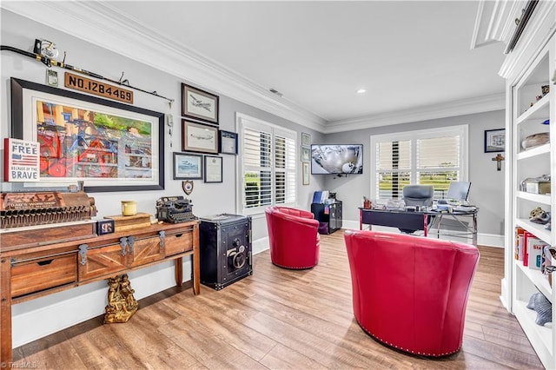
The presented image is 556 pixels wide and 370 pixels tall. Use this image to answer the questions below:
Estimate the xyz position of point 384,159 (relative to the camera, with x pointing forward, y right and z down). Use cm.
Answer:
(561, 232, -56)

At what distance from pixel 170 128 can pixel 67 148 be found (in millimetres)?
990

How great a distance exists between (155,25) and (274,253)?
2.87 meters

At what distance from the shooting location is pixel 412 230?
12.6ft

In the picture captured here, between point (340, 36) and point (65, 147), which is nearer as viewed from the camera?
point (65, 147)

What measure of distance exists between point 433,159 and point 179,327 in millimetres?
5119

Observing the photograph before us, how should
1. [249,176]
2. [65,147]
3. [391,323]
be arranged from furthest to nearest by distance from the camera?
[249,176] → [65,147] → [391,323]

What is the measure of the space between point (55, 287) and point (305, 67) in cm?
320

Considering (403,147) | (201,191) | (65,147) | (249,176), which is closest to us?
(65,147)

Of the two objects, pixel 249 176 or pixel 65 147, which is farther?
pixel 249 176

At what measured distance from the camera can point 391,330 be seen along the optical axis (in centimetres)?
178

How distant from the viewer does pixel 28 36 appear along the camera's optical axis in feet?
6.32

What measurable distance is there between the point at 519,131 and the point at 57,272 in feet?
12.3

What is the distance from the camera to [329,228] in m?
5.46

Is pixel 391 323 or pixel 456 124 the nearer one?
pixel 391 323

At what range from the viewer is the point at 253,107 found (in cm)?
409

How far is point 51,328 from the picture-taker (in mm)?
2021

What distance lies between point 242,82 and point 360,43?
1.63 m

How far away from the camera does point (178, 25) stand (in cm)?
234

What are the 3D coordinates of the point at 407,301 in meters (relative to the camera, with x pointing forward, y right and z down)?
(1.67, 0.84, 0.76)

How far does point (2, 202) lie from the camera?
1.57 meters

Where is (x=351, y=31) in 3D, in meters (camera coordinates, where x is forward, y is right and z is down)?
(2.43, 0.69, -1.45)

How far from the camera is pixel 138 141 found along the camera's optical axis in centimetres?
259
